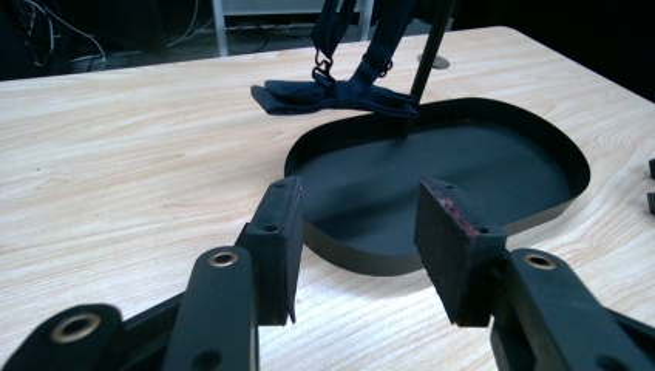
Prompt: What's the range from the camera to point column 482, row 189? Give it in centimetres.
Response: 31.9 cm

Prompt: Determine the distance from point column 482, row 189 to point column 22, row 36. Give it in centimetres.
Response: 164.9 cm

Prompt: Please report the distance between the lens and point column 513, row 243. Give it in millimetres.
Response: 279 mm

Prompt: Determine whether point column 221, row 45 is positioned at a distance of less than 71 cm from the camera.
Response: no

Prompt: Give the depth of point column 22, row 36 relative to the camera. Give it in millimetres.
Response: 1221 mm

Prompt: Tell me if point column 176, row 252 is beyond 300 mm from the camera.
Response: no

